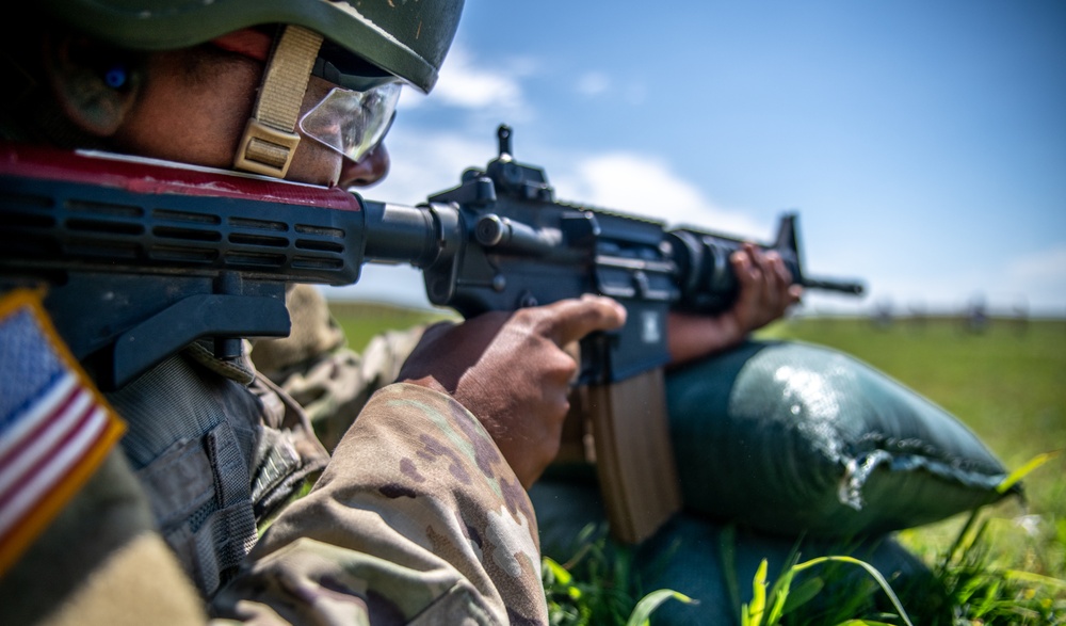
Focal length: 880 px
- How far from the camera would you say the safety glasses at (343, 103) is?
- 55.1 centimeters.
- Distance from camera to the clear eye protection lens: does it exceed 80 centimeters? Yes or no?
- No.
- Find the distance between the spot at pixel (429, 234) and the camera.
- 64.0 centimeters.
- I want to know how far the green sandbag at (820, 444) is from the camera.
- 76.2 centimeters.
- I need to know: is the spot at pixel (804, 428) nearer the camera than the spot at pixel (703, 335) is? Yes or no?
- Yes.
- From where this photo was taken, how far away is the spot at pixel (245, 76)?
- 49.0 centimeters.
